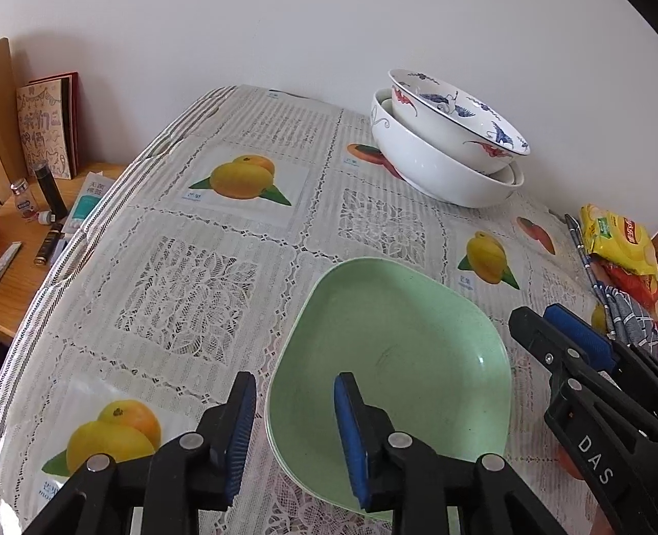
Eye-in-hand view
1. Tell me how far into the scene the green square plate at <394, 356> sits, measured from the camera. Measure in centimeters. Answer in a sentence.
Along the camera's viewing axis, the green square plate at <394, 356> is 18.8 cm out.
2. The spot at <289, 458> is less than 21 cm from camera, true? Reply YES or NO.
YES.
3. From the camera's point of view, is the spot at <148, 375> more than 34 cm away? Reply YES or NO.
NO.
4. Less than 3 cm between the lens and the spot at <117, 478>? Reply YES or NO.
NO.
